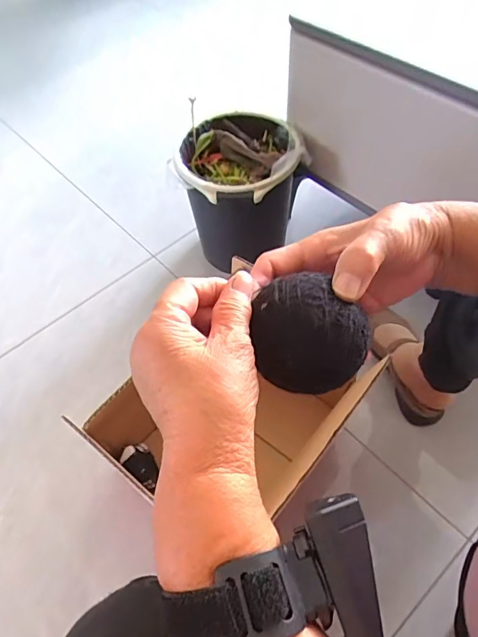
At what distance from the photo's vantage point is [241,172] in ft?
2.832

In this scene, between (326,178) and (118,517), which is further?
(326,178)

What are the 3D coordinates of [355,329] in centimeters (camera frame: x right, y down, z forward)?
(6.9, 0.6, 26.8)

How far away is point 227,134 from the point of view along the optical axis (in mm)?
883

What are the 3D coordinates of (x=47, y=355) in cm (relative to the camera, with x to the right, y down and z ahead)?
(-38.2, 7.3, 89.3)

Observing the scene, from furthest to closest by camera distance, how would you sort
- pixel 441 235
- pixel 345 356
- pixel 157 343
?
pixel 441 235 → pixel 345 356 → pixel 157 343

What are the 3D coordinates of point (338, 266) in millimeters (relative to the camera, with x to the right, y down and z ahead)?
(61, -31, 279)

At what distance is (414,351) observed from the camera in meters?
0.767

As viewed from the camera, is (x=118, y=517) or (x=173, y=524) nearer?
(x=173, y=524)

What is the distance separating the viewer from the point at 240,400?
9.21 inches

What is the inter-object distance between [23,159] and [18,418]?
2.584 feet

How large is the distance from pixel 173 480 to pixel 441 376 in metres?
0.561

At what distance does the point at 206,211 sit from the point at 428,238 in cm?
66.0

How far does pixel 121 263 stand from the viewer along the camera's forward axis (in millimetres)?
1065

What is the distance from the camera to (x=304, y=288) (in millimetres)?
272

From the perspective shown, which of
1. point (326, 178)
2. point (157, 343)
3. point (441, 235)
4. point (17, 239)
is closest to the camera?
point (157, 343)

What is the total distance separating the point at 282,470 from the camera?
0.731m

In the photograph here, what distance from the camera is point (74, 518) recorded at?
69.0 centimetres

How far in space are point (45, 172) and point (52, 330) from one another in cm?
51.8

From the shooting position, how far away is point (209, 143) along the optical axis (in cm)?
87.4

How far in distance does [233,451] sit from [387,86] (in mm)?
688

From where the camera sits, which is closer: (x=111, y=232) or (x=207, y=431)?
(x=207, y=431)

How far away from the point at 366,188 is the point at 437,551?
644 mm
